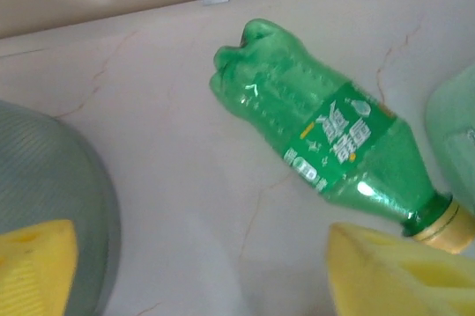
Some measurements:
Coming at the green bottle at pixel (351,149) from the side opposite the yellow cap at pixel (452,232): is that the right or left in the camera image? left
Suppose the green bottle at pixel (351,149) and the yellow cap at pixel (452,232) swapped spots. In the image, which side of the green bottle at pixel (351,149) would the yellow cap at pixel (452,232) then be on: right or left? left
